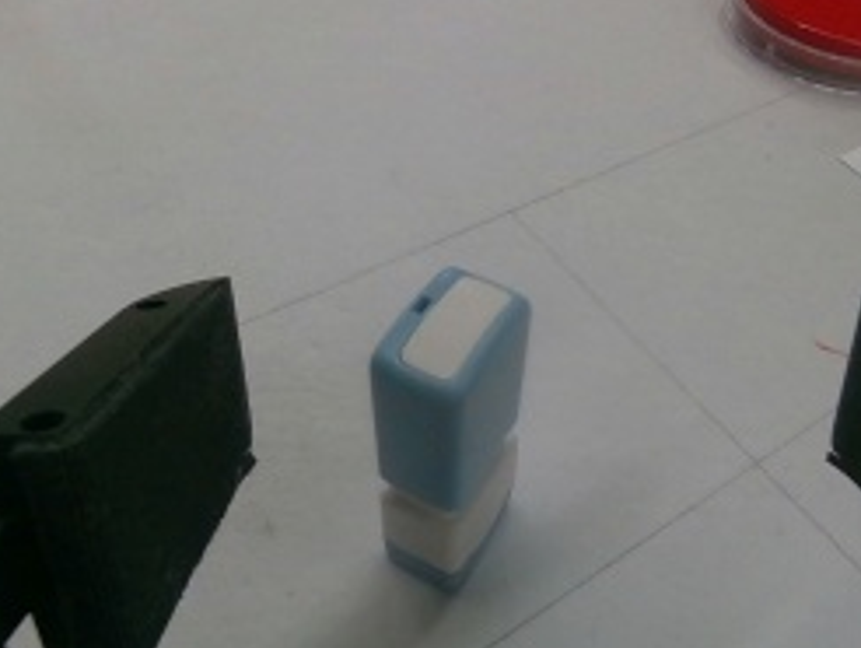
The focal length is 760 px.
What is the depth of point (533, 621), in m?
0.140
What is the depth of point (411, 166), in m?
0.210
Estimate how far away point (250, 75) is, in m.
0.229
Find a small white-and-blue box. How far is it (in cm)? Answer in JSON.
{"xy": [449, 352], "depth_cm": 9.9}
